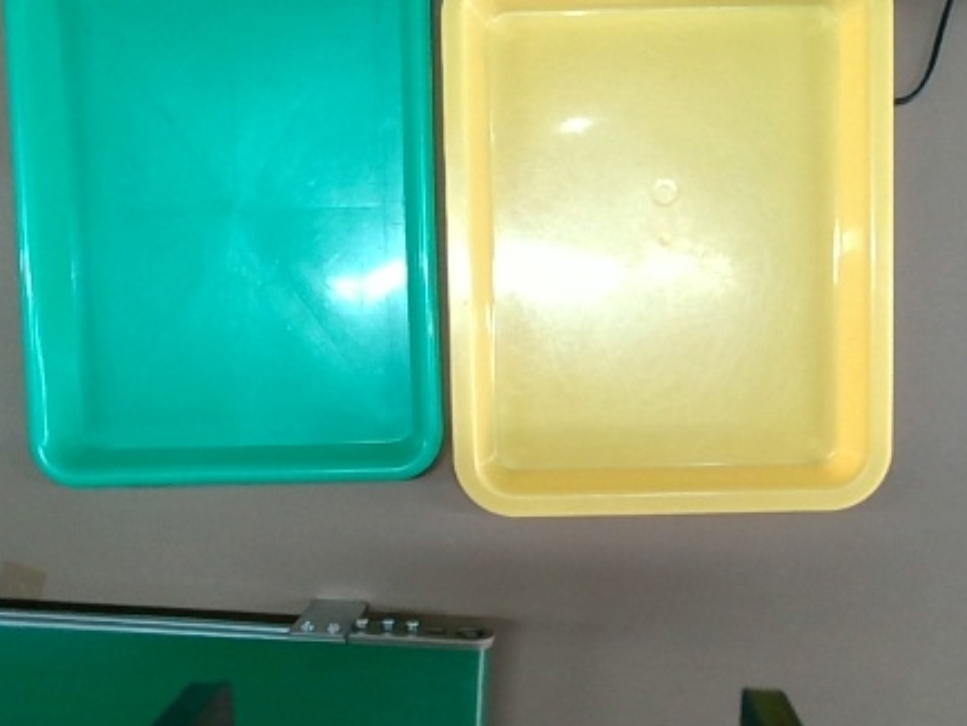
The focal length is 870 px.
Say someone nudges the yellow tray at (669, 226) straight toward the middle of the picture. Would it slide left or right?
left
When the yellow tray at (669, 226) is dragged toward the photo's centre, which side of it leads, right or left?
left
